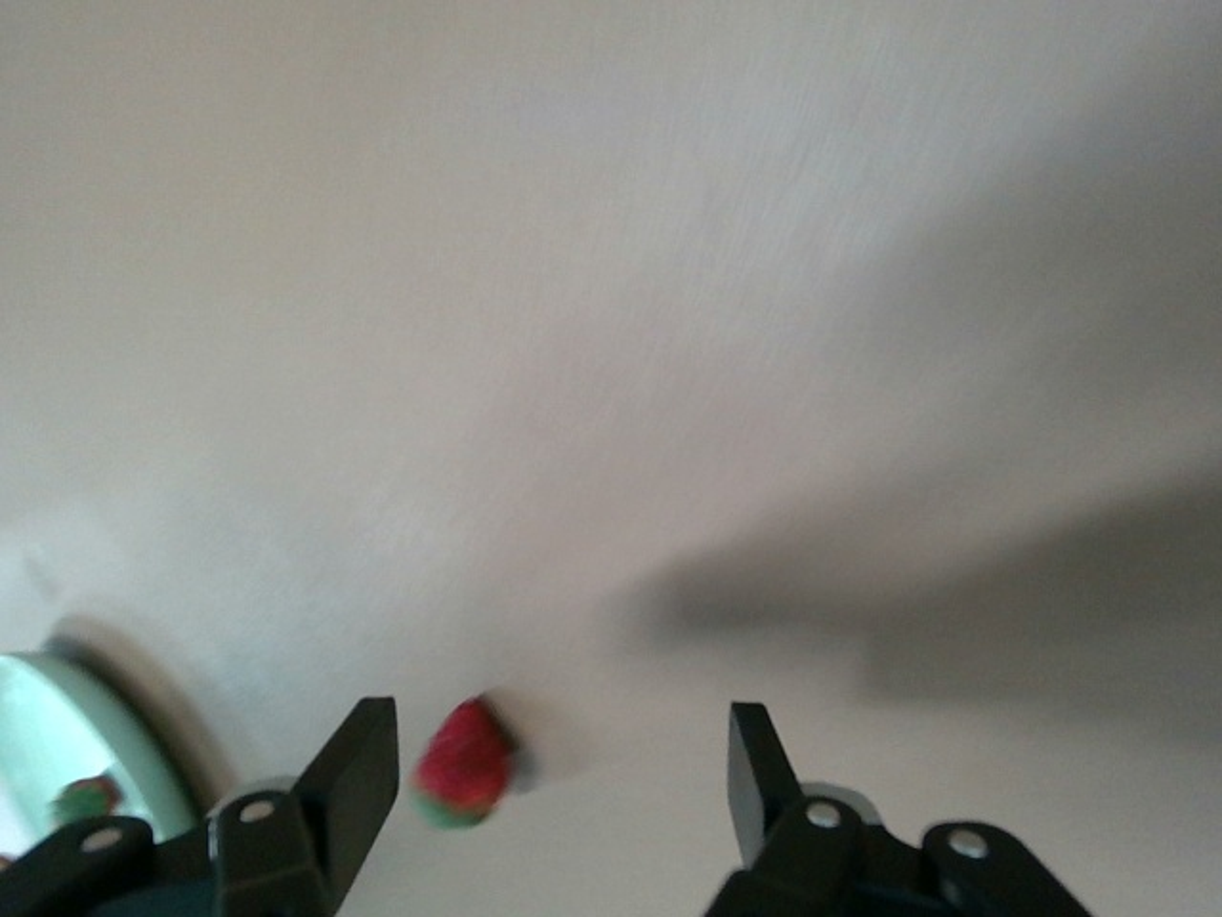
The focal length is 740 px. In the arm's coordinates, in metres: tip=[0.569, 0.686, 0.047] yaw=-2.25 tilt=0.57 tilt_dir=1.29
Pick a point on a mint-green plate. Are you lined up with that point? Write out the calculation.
Mint-green plate: pixel (50, 734)
Where the gripper would land: (658, 634)
Error right in the picture ≈ -0.357 m
Error up in the picture ≈ -0.156 m
Picture right, in the arm's axes = (cos(yaw), sin(yaw)) = (cos(-2.25), sin(-2.25)) = (-0.628, -0.778)
Picture up, in the arm's axes = (-sin(yaw), cos(yaw)) = (0.778, -0.628)
Move = error right × picture right + error up × picture up = -0.357 × (-0.628, -0.778) + (-0.156) × (0.778, -0.628) = (0.103, 0.376) m
New position = tip + move = (0.569, 0.686) + (0.103, 0.376) = (0.672, 1.062) m
Distance to move = √(0.103² + 0.376²) = 0.390 m
Lined up (within 0.02 m)? 0.390 ≥ 0.02, so no
